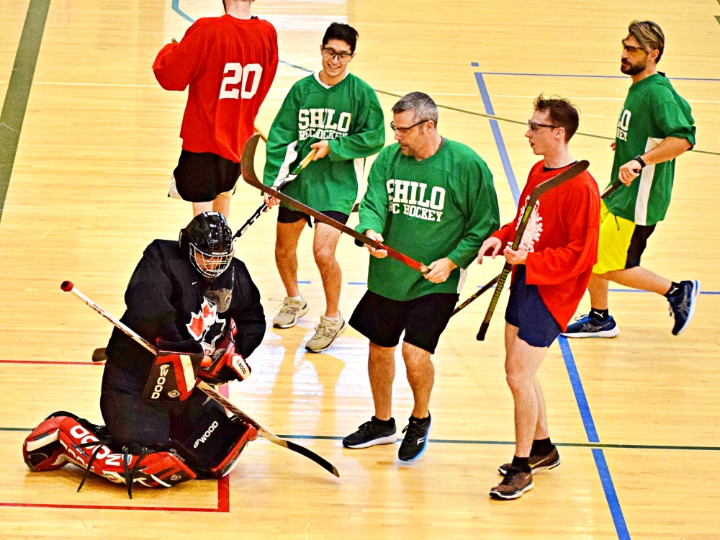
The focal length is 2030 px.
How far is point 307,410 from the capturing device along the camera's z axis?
11.6 metres

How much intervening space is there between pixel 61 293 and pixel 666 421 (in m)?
4.16

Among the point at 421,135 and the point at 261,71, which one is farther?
the point at 261,71

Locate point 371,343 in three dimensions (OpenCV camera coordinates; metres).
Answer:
(0.06, 0.39, 10.87)

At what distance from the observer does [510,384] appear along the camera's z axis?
992 cm

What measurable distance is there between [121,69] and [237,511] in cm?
1147

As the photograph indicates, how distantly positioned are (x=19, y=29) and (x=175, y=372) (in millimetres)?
13239

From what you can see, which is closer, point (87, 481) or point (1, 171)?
point (87, 481)

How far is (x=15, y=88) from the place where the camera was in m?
19.2

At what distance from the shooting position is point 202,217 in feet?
32.0

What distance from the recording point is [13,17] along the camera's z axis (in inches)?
896

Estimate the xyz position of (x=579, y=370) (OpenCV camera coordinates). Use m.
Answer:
(1.36, 0.62, 12.60)

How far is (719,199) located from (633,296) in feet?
9.48

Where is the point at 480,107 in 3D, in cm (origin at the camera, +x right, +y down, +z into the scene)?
(119, -160, 2006)

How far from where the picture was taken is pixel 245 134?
13.1m

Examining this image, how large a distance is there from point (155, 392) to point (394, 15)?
15.8 meters

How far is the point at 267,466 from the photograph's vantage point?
1057 centimetres

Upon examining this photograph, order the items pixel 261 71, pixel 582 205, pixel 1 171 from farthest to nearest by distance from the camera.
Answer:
pixel 1 171, pixel 261 71, pixel 582 205

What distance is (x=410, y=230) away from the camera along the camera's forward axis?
34.1ft

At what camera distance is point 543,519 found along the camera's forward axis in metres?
10.00

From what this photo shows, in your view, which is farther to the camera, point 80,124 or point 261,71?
point 80,124

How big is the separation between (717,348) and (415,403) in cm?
318

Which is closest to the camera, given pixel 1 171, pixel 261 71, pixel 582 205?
pixel 582 205
